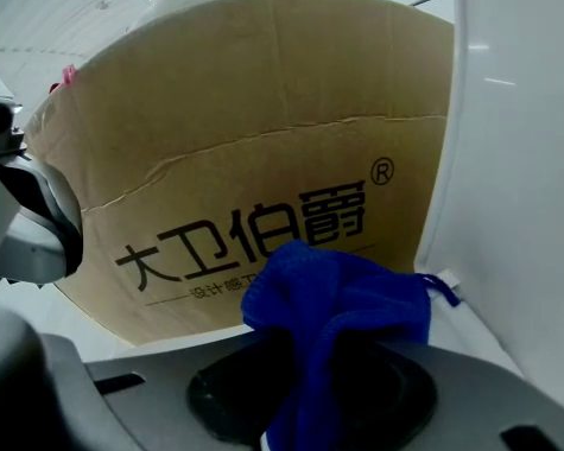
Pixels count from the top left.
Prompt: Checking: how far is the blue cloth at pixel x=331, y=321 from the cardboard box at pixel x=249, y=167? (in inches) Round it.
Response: 6

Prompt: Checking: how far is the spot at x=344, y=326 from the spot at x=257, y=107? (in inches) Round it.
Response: 7

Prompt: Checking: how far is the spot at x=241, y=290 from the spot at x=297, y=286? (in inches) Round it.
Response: 8

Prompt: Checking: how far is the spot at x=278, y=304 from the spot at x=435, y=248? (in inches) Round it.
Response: 5

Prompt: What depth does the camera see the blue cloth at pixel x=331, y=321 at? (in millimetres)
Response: 82

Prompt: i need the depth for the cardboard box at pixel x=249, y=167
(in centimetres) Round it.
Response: 18

